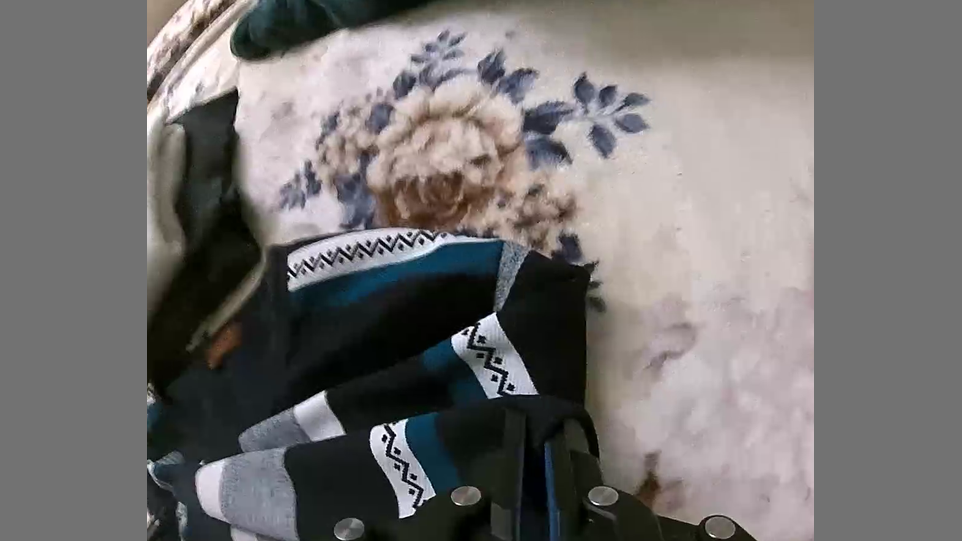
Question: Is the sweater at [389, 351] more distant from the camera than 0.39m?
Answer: no

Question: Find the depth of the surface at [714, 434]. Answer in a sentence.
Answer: Along the camera's viewing axis, the surface at [714, 434] is 0.157m out.

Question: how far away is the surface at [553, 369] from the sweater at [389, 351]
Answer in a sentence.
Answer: The 3D distance between the sweater at [389, 351] and the surface at [553, 369] comes to 0.090m.

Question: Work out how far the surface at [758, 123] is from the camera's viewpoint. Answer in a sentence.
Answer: The picture puts the surface at [758, 123] at a depth of 0.186m.

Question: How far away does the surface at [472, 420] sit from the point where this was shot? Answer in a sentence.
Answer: The surface at [472, 420] is at a depth of 0.152m.

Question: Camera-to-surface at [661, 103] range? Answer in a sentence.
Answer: The surface at [661, 103] appears at a camera distance of 0.206m.

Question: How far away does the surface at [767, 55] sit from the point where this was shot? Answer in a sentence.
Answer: The surface at [767, 55] appears at a camera distance of 0.194m.

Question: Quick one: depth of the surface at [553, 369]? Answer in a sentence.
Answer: The distance between the lens and the surface at [553, 369] is 0.170m.

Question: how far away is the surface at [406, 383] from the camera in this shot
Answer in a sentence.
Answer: The camera sees the surface at [406, 383] at a depth of 0.186m.

